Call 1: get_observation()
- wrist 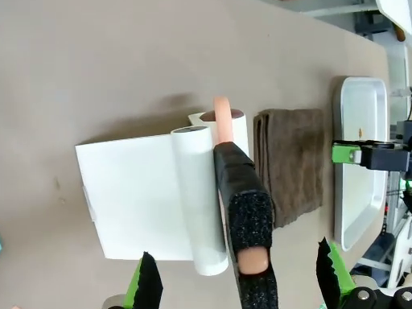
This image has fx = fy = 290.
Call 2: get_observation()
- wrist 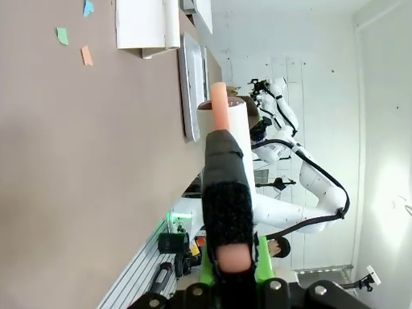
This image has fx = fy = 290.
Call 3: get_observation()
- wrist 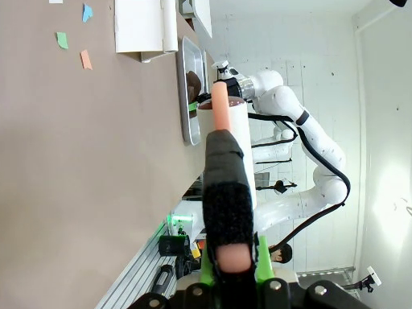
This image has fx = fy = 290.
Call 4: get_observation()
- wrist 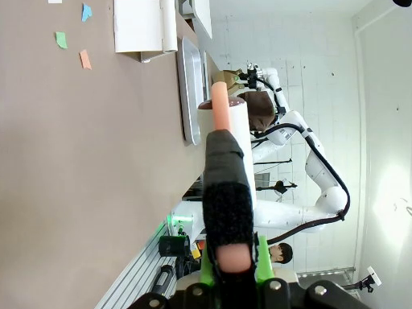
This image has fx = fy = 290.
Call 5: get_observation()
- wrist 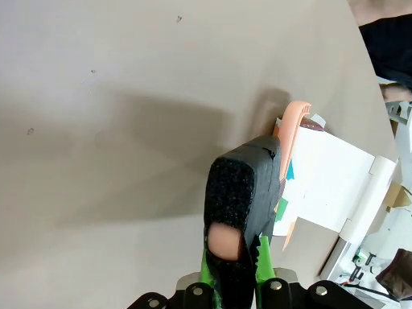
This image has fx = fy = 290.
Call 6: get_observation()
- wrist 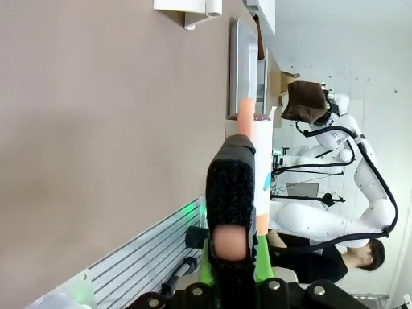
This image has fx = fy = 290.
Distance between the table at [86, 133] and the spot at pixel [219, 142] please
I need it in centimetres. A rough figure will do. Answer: 50
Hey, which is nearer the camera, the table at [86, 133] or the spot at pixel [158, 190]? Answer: table at [86, 133]
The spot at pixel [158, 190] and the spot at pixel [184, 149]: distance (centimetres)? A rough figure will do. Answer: 12
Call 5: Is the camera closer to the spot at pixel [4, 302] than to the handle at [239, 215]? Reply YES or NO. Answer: NO
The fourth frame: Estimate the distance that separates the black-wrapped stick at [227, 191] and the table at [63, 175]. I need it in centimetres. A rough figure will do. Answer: 28
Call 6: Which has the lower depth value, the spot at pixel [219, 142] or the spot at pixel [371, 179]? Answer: spot at pixel [219, 142]
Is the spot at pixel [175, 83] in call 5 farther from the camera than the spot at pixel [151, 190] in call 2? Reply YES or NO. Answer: NO
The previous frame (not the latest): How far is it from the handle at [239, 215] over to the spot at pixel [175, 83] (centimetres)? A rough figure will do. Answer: 9
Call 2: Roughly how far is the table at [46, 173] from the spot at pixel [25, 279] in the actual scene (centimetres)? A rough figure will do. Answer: 11
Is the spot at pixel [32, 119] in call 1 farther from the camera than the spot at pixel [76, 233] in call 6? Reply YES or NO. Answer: NO
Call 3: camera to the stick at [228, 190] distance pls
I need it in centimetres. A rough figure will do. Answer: 10
